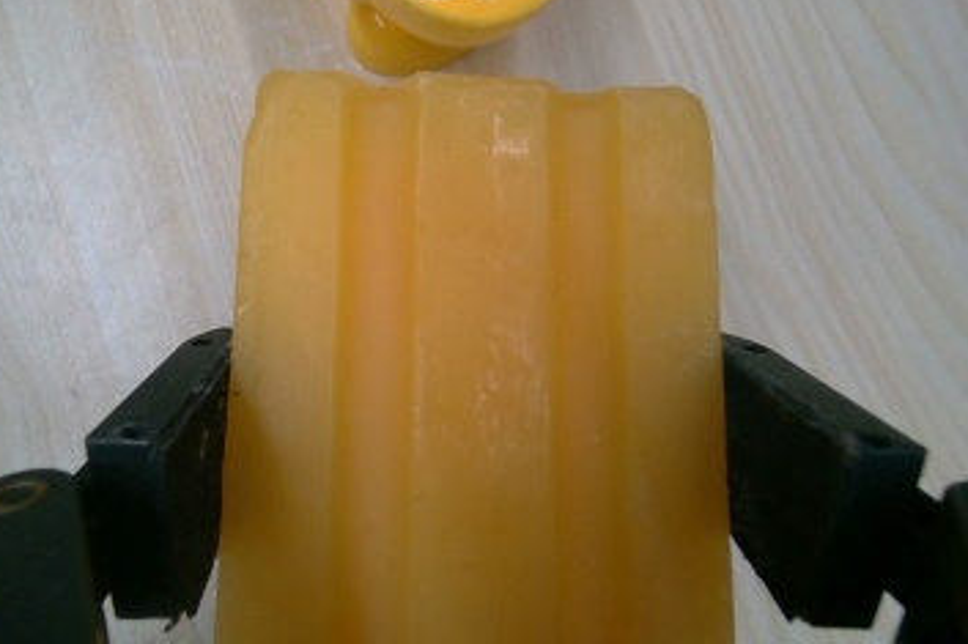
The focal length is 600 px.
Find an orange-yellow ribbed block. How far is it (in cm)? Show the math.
Pixel: (475, 494)
Edge pixels: (234, 358), (719, 358)
Size in the image = 719 - 234 = 485 px
Actual size ≈ 6.7 cm
Depth = focal length * actual size / size in the image = 600 * 6.7 / 485 = 8.3 cm
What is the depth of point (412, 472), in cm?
7.8
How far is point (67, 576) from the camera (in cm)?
5.2
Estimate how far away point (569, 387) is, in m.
0.080
